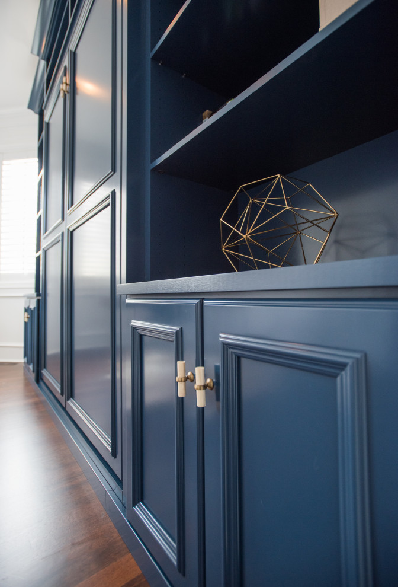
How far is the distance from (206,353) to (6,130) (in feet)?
14.4

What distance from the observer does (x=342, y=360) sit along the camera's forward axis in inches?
12.5

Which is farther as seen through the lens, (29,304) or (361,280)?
(29,304)

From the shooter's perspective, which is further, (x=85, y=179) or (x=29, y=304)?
(x=29, y=304)

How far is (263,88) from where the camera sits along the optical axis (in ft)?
1.95

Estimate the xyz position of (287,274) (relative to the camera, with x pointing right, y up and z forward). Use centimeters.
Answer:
(10, 2, 37)

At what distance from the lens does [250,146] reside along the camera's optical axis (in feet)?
2.72

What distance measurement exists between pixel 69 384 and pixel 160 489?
3.34 feet

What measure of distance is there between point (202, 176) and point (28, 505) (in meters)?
1.18

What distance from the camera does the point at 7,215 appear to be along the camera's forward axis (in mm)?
3738

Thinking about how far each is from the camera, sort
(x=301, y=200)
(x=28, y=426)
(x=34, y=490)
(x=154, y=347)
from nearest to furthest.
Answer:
(x=154, y=347) < (x=301, y=200) < (x=34, y=490) < (x=28, y=426)

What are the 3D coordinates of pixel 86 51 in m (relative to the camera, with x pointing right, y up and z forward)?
(-0.46, 0.99, 1.30)

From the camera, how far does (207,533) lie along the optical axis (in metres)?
0.51

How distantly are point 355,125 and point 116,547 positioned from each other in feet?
3.88

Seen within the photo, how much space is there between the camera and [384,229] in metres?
0.71

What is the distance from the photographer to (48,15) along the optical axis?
189 centimetres

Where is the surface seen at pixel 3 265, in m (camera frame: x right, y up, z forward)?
(-2.29, 0.33, 3.75)

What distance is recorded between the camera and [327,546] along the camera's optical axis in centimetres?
34

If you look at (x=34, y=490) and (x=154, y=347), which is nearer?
(x=154, y=347)

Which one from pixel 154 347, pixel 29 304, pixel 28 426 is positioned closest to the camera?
pixel 154 347

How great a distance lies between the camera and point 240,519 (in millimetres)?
451

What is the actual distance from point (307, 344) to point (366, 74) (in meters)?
0.53

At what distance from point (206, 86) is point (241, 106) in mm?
535
